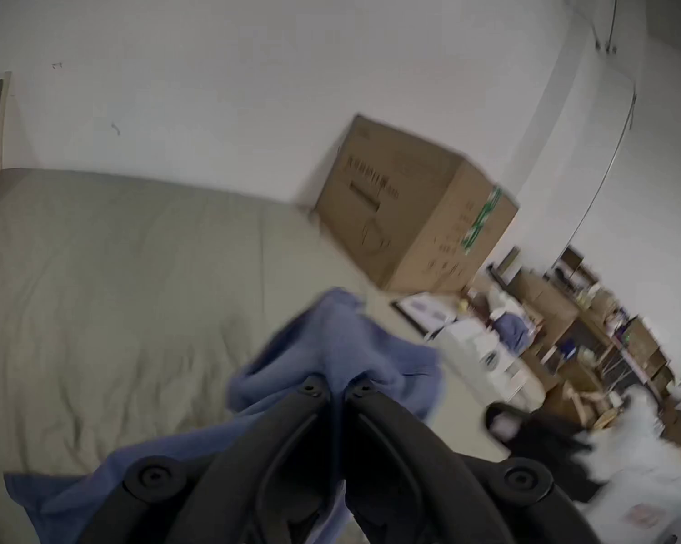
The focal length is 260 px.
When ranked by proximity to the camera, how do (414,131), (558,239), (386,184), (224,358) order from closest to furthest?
(224,358) → (386,184) → (414,131) → (558,239)

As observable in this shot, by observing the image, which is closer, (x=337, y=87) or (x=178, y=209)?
(x=178, y=209)

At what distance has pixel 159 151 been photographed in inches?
28.22

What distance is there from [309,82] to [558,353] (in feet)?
5.800

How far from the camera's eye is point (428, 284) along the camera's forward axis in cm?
91.0

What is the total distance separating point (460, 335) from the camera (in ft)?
2.196

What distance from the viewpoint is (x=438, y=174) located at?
654 mm

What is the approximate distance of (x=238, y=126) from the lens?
31.85 inches

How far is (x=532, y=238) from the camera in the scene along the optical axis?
2242 millimetres

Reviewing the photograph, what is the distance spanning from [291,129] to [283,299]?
0.716 metres

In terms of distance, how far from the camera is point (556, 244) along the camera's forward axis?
2087mm

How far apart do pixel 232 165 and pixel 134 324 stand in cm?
75.7

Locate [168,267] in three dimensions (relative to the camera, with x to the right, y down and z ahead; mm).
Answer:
(-367, -7, 475)

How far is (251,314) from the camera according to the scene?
19.30 inches

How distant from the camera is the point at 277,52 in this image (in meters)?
0.681

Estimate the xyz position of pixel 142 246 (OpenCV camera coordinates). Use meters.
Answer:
(-0.451, -0.054, 0.476)

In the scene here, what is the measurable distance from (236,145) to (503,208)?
1038 millimetres

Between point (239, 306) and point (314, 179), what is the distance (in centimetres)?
78.8

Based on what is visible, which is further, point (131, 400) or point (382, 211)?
point (382, 211)

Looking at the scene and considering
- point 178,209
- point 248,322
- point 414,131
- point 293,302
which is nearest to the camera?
point 248,322

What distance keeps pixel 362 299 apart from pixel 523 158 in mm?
2004

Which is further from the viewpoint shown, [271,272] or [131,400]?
[271,272]

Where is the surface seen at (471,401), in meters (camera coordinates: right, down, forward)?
(0.331, 0.331, 0.550)
